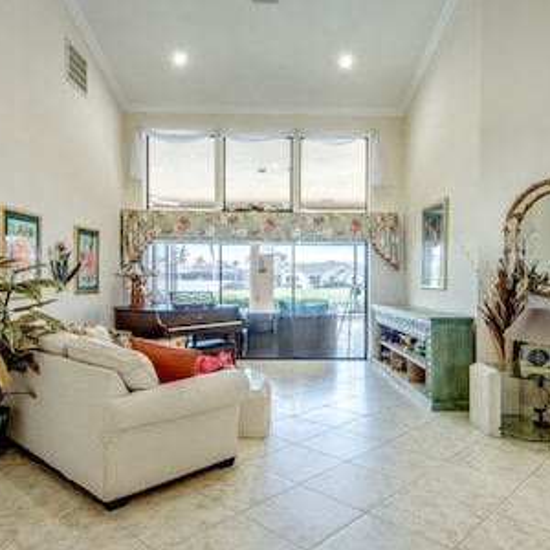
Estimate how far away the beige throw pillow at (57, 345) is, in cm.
295.7
